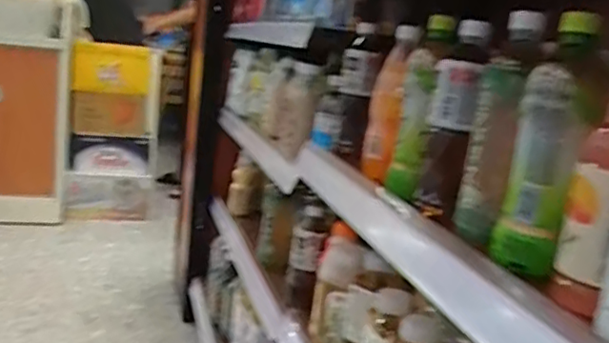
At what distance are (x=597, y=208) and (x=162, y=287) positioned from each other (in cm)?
254.4

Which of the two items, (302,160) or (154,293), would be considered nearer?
(302,160)

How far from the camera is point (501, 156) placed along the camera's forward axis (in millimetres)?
564

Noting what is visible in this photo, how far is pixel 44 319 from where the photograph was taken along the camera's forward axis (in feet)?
8.122

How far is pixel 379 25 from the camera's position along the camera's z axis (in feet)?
3.404

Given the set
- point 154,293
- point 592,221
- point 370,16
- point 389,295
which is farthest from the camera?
point 154,293

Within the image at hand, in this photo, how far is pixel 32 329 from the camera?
7.827 feet

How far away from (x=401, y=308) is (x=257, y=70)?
4.030ft

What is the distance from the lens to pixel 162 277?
111.98 inches

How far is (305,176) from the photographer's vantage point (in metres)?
1.113

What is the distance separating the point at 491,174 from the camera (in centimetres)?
58.0

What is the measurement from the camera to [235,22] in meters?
1.903

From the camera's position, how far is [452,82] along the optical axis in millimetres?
643

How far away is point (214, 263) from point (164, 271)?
971 mm

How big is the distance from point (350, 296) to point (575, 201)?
50.9cm

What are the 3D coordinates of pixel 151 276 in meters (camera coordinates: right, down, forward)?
(-0.711, 0.488, 2.857)

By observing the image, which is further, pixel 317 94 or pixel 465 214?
pixel 317 94

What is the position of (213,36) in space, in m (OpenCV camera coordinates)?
(-0.280, -0.412, 1.881)

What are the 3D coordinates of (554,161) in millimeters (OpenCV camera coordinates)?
(203, -8, 498)

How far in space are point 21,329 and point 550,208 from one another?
2339 millimetres

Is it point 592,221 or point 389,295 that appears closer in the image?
point 592,221

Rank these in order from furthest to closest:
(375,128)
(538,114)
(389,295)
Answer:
(375,128) → (389,295) → (538,114)

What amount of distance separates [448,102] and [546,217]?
19.2 centimetres
